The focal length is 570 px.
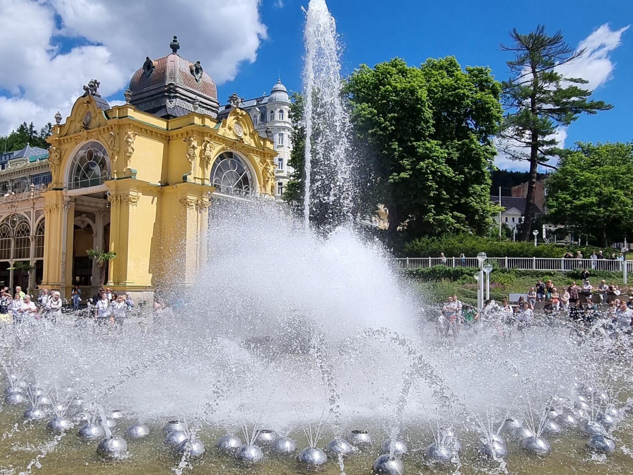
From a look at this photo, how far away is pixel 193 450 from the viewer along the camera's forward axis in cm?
682

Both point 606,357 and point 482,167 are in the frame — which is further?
point 482,167

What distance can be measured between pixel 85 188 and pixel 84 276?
9.44m

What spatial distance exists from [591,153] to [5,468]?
216 feet

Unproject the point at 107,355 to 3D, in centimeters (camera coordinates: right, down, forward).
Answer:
(-485, 274, 1288)

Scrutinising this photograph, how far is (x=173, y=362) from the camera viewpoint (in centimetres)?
1092

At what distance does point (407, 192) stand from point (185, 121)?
13.9 m

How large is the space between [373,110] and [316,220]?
7798 mm

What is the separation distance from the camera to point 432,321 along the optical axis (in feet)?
71.0

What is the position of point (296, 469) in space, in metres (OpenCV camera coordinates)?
(-0.24, 2.64, 6.47)

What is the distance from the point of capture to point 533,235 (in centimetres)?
8165

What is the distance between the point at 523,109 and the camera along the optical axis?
46442 millimetres

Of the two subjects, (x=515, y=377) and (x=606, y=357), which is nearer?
(x=515, y=377)

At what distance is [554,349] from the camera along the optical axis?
14.5 metres

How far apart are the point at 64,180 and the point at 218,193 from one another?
10030 mm

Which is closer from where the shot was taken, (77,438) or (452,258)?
(77,438)

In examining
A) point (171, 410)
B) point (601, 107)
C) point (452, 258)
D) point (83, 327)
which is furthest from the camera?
point (601, 107)

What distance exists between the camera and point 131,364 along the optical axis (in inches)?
441

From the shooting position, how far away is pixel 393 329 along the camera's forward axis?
44.4 ft

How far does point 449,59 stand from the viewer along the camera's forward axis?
38512mm

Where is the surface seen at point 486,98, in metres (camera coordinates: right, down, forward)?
(10.33, -8.50, 35.89)

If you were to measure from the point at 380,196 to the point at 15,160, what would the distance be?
4646 cm

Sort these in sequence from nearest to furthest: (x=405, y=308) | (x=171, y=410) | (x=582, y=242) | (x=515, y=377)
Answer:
(x=171, y=410) < (x=515, y=377) < (x=405, y=308) < (x=582, y=242)
